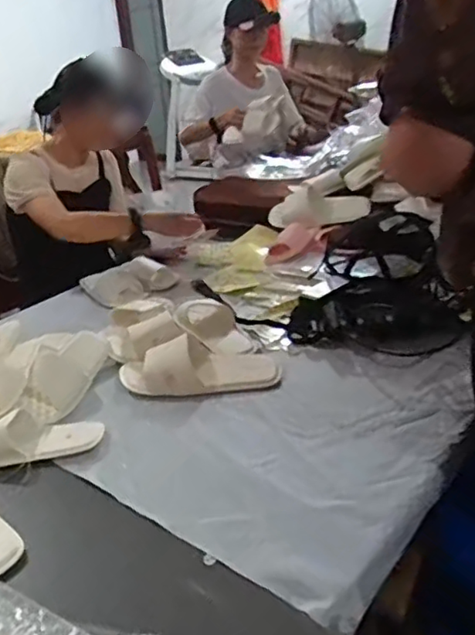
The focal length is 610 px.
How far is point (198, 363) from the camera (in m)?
1.02
